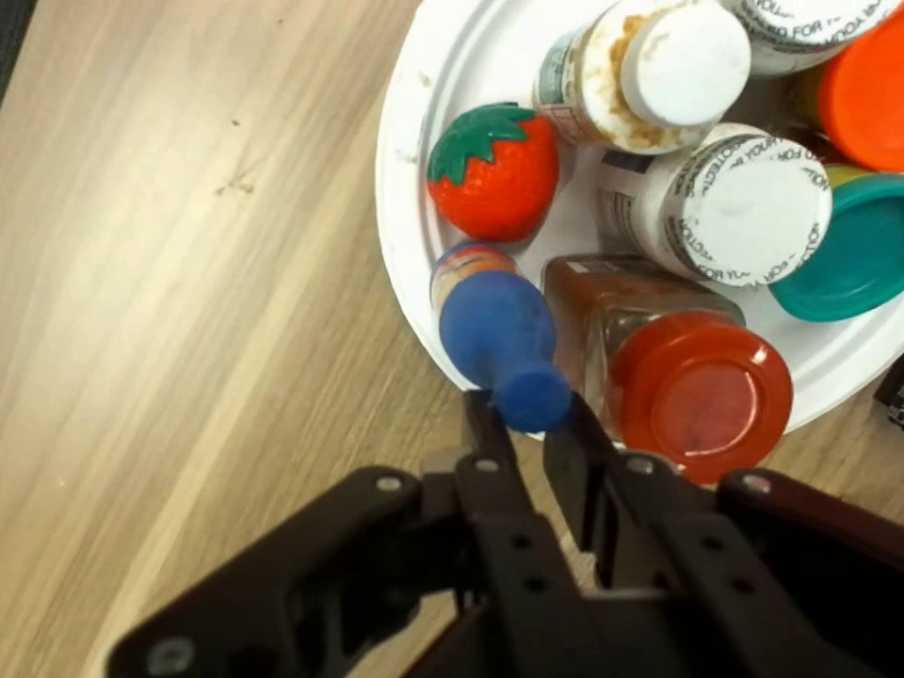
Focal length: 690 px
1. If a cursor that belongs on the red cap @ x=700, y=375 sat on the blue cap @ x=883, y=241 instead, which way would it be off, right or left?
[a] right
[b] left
[a]
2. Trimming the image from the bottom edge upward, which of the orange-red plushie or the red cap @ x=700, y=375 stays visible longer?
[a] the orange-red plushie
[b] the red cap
[a]
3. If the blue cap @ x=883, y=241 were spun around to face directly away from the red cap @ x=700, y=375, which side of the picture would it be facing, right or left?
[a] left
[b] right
[b]
